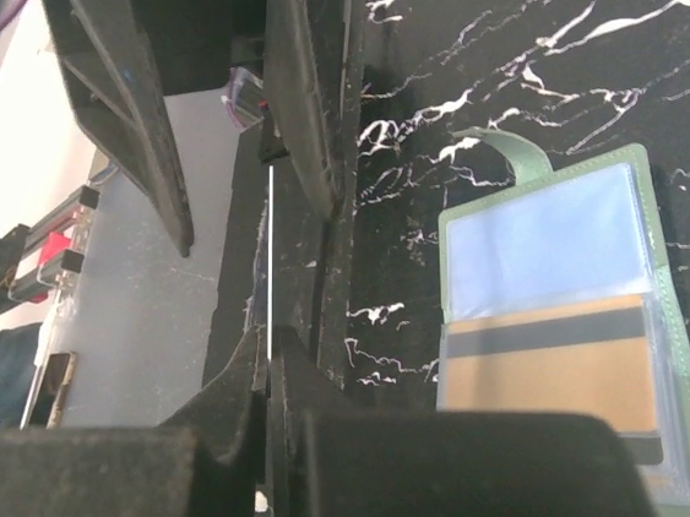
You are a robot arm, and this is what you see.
Q1. Depth reading at point (650, 136)?
A1. The depth is 25.8 centimetres.

Q2. Depth reading at point (96, 16)?
A2. The depth is 12.9 centimetres.

Q3. Depth reading at point (151, 287)?
A3. The depth is 55.7 centimetres.

Q4. Depth reading at point (684, 257)?
A4. The depth is 23.1 centimetres.

Q5. Depth reading at point (37, 414)?
A5. The depth is 64.0 centimetres.

Q6. Depth reading at point (672, 276)?
A6. The depth is 23.2 centimetres.

